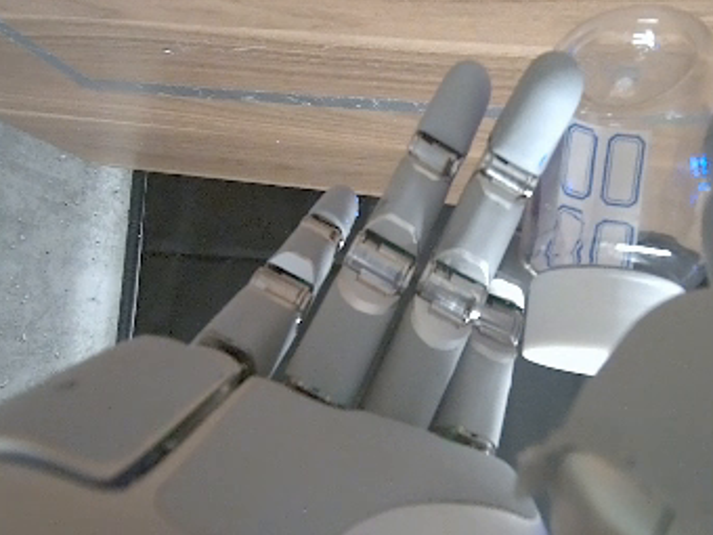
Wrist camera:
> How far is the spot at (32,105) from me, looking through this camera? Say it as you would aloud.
Fifty-six centimetres
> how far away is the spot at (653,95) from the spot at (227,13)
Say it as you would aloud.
Twenty-eight centimetres
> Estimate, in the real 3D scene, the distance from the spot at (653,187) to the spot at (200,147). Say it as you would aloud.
Fifty-six centimetres
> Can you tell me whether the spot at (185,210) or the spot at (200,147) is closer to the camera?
The spot at (200,147)
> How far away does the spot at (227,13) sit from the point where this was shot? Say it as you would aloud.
Thirty-two centimetres
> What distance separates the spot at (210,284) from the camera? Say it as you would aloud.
Seventy-four centimetres
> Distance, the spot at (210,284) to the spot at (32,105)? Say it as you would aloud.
Twenty-eight centimetres
